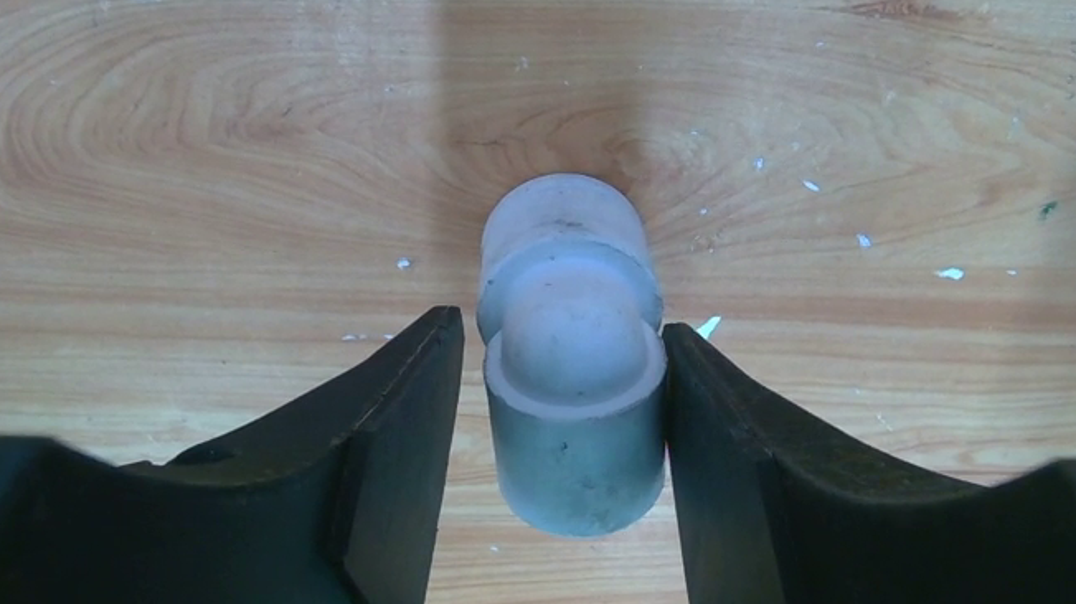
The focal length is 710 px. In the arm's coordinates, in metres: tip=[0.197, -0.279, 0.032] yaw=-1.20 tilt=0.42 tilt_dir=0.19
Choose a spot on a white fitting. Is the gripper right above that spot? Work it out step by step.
White fitting: pixel (571, 296)
Going straight down, the gripper lands at: (559, 333)
Offset right in the image ≈ 0.001 m
Offset up in the image ≈ 0.022 m
Image right, in the arm's axes = (cos(yaw), sin(yaw)) = (cos(-1.20), sin(-1.20)) = (0.362, -0.932)
Image up, in the arm's axes = (-sin(yaw), cos(yaw)) = (0.932, 0.362)
Move = offset right × image right + offset up × image up = 0.001 × (0.362, -0.932) + 0.022 × (0.932, 0.362) = (0.021, 0.007) m
New position = tip + move = (0.197, -0.279) + (0.021, 0.007) = (0.218, -0.272) m
Distance to move = √(0.021² + 0.007²) = 0.022 m
Lined up (within 0.02 m)? 0.022 ≥ 0.02, so no
